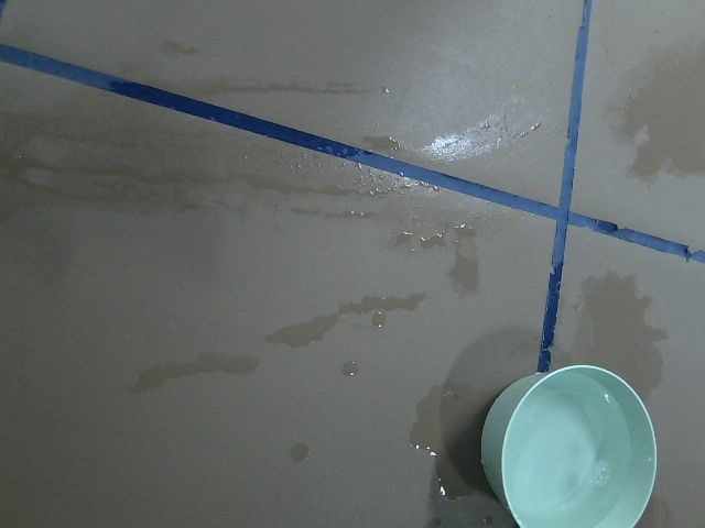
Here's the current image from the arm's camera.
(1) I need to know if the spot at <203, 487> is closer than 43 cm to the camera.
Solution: Yes.
